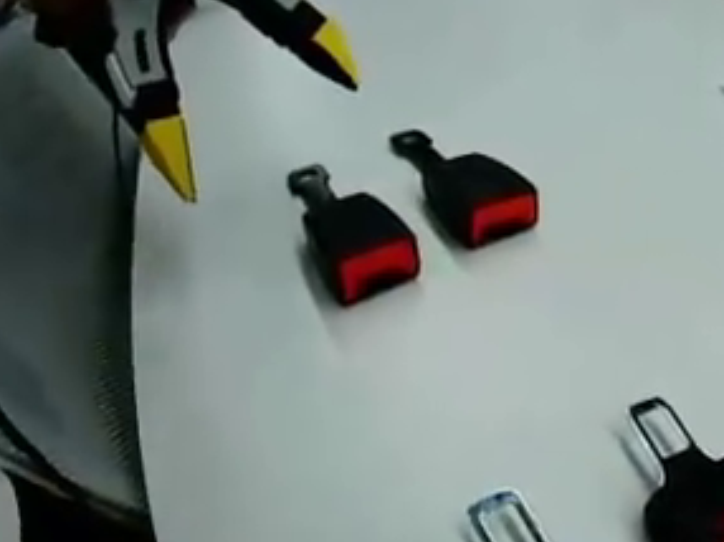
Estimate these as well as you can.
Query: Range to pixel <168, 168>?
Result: I'd estimate 28.8 cm.
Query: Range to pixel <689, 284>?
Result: I'd estimate 27.0 cm.
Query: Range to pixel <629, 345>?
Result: I'd estimate 24.2 cm.
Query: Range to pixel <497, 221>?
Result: I'd estimate 31.0 cm.
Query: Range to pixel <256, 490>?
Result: I'd estimate 21.3 cm.
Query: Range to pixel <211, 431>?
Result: I'd estimate 24.1 cm.
